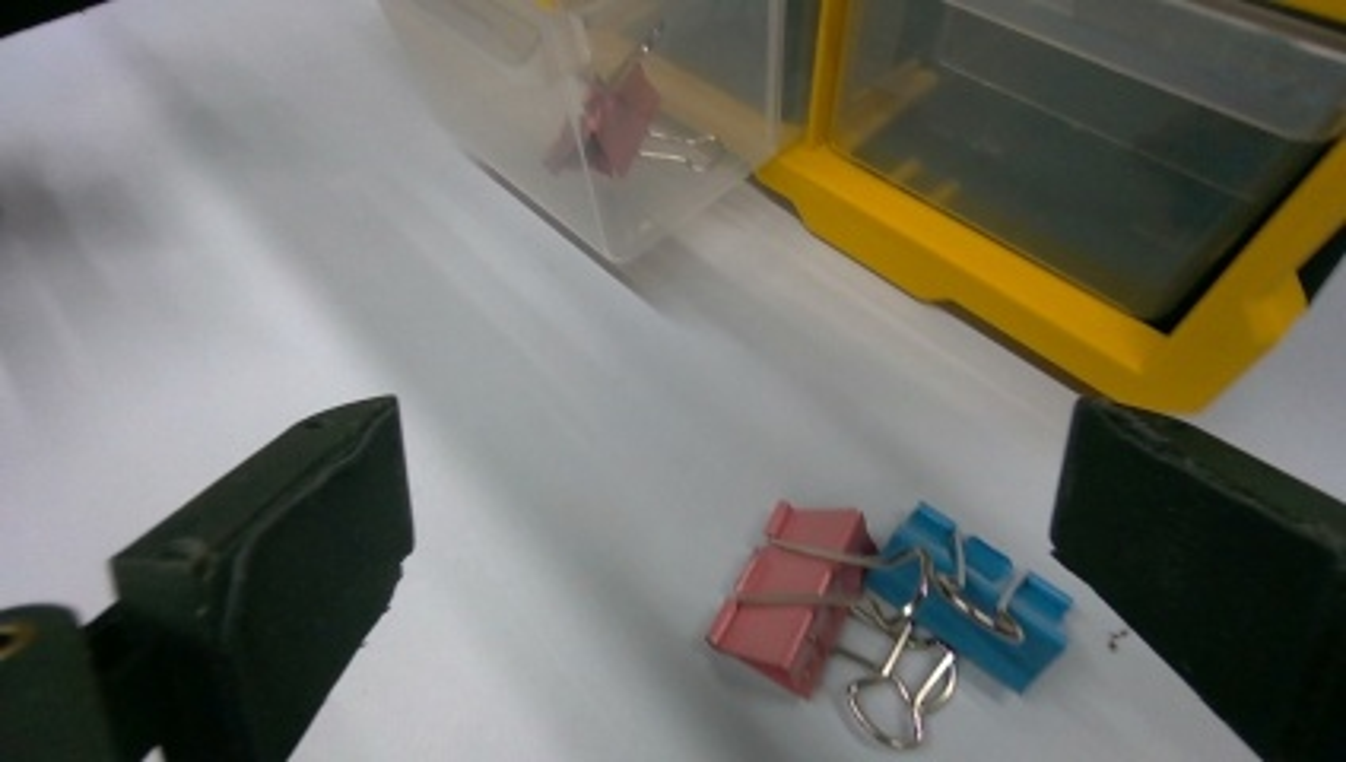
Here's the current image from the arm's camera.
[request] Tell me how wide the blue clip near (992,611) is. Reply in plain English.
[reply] The blue clip near (992,611): about 2.4 cm.
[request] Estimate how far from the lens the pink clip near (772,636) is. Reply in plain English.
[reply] The camera is 15.4 cm from the pink clip near (772,636).
